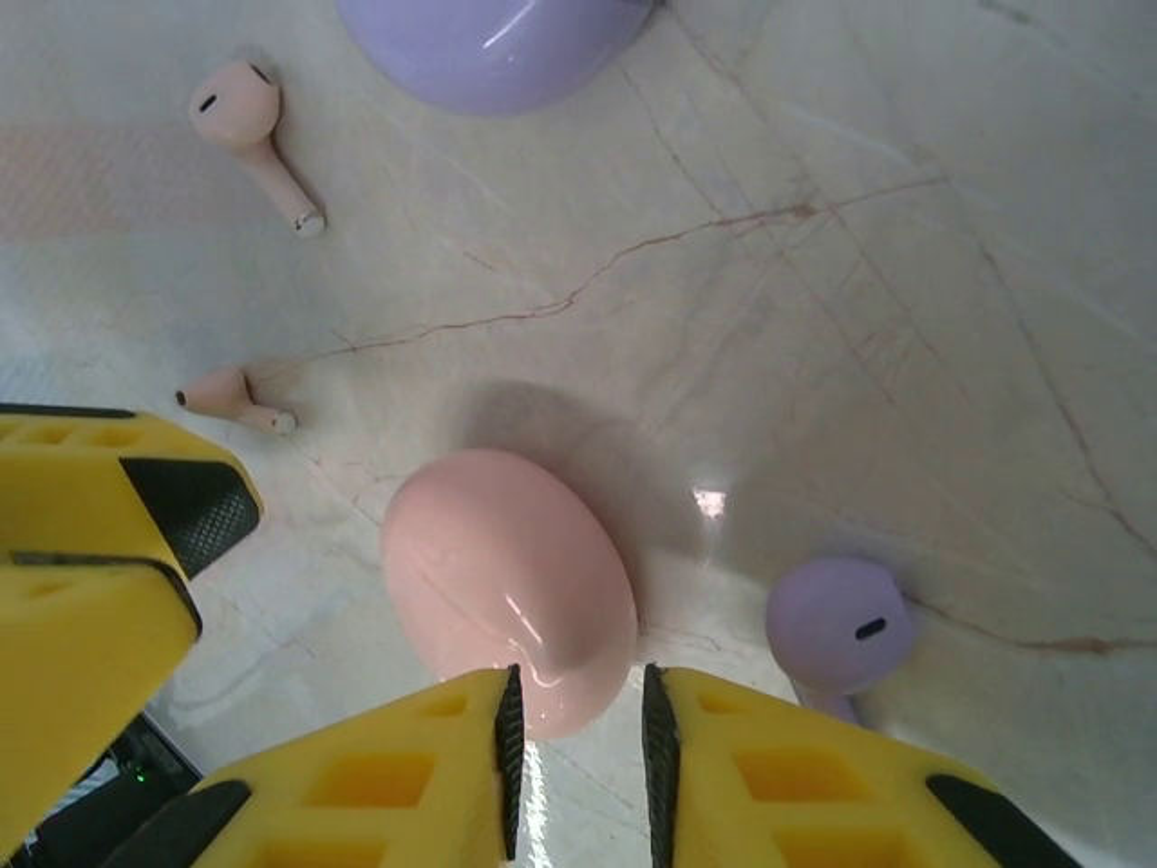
[request] Suppose an object were set at the exact midpoint of the purple earbud at pixel (x=841, y=628) and the pale pink earbud at pixel (x=235, y=109). Would it show up right of the purple earbud at pixel (x=841, y=628) in the image?
[reply] No
[request] If you number the objects in this photo along a horizontal line so that the purple earbud at pixel (x=841, y=628) gets a smaller number than the pale pink earbud at pixel (x=235, y=109), do you start counting from the left or right?
[reply] Right
